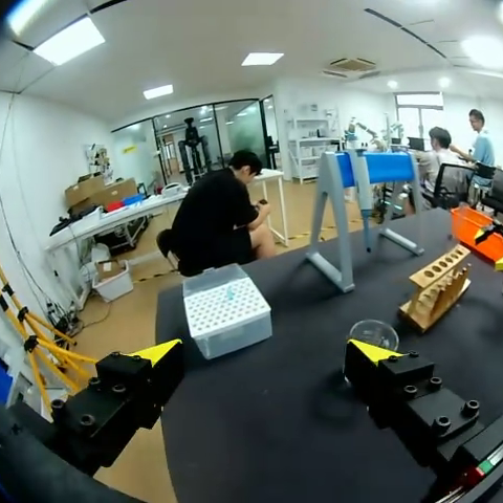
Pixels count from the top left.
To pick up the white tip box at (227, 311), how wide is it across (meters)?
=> Approx. 0.128 m.
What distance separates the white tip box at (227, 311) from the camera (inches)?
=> Approx. 13.5 in.
